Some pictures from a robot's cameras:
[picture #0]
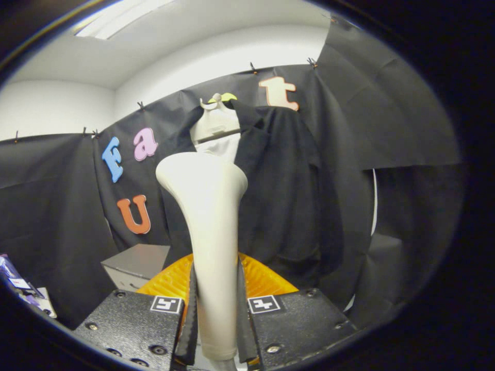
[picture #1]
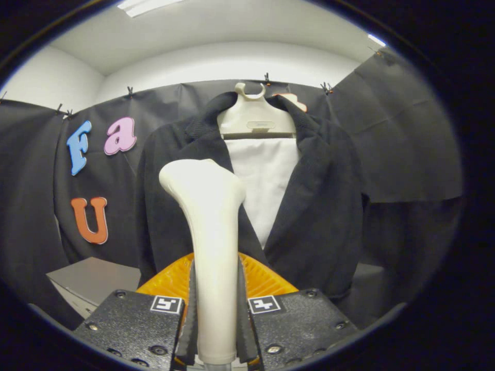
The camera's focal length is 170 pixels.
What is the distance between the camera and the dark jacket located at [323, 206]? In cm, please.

22.2 cm

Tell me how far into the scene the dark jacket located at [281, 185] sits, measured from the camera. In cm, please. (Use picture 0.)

33.1 cm

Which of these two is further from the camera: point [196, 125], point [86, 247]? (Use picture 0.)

point [86, 247]

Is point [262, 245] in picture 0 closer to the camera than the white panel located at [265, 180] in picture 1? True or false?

false

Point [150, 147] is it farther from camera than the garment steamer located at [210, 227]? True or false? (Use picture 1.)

true

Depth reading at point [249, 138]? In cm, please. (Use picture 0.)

33.1 cm

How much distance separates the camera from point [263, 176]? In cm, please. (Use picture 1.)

23.0 cm

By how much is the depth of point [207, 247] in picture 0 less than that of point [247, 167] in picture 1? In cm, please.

12.3 cm

